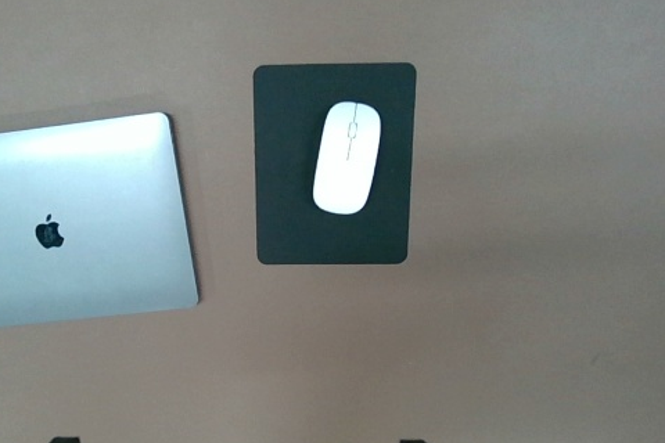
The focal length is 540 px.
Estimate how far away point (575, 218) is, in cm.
57.5
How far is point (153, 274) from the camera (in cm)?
59.6
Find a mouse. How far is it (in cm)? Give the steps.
Location: (349, 137)
Edge pixels: (337, 214), (356, 102)
Size in pixels = sqrt((356 - 337)**2 + (214 - 102)**2) = 114 px
Real size ~ 11.3 cm
Depth = focal length * real size / size in pixels = 540 * 11.3 / 114 = 53.5 cm
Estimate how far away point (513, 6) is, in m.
0.521
